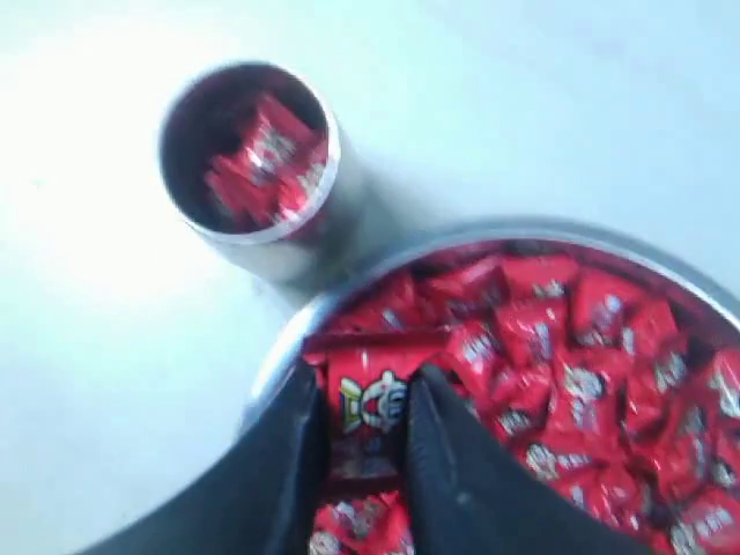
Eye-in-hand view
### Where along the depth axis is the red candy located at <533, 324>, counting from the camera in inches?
I'd estimate 9.1 inches.

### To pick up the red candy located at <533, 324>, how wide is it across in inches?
Around 1.0 inches, I'd say.

